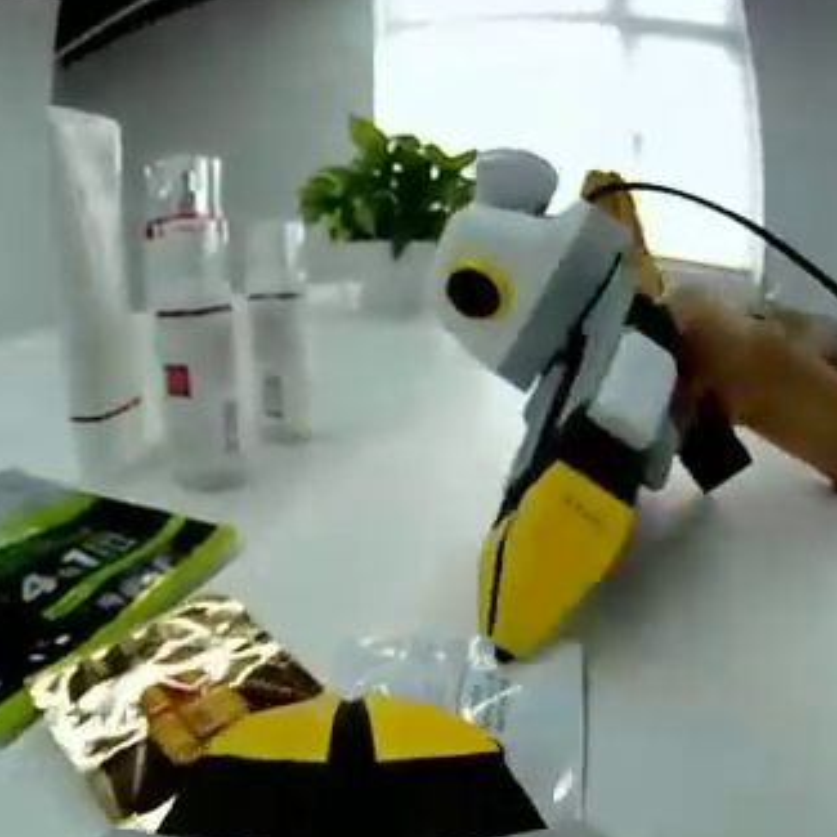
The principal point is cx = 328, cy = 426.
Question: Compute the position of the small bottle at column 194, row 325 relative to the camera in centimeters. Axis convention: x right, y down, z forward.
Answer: -6.2, -5.2, 22.4

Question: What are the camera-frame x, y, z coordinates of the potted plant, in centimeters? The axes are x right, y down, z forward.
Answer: 8.9, -43.1, 87.4

